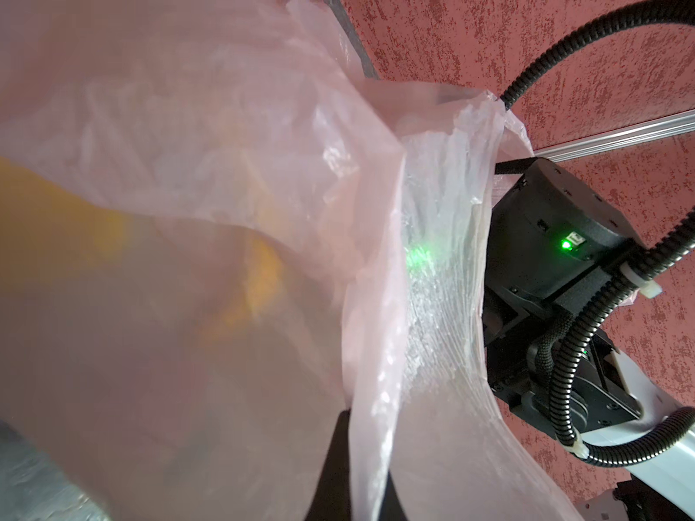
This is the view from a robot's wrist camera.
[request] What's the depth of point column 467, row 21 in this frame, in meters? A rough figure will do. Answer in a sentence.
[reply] Relative to the camera, point column 467, row 21 sits at a depth of 0.49 m.
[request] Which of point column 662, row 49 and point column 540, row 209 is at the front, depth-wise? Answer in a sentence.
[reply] Measured from the camera, the closer of point column 662, row 49 and point column 540, row 209 is point column 540, row 209.
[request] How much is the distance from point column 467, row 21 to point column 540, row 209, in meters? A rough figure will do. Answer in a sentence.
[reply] The 3D distance between point column 467, row 21 and point column 540, row 209 comes to 0.51 m.
